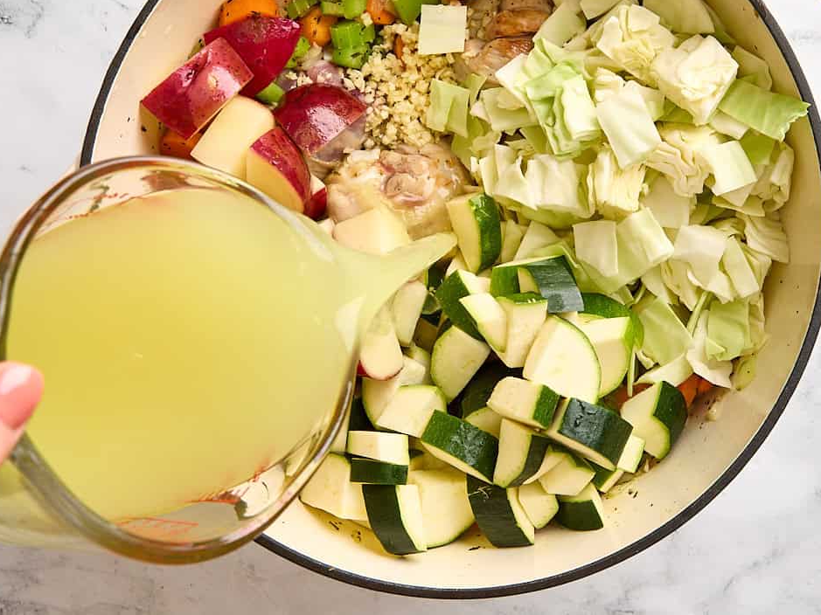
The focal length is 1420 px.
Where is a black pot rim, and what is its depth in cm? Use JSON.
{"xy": [788, 58], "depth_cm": 56.1}
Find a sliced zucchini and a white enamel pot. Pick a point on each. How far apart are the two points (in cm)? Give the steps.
Sliced zucchini: at (590, 431), depth ≈ 57.1 cm
White enamel pot: at (736, 9), depth ≈ 58.5 cm
Offset across the image ≈ 18.3 cm
Depth offset = 58.5 - 57.1 = 1.4 cm
Distance = √(offset across the image² + depth offset²) = √(18.3² + 1.4²) = 18.4 cm
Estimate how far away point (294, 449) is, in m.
0.493
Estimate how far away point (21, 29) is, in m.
0.633
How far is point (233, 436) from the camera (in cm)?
48.1
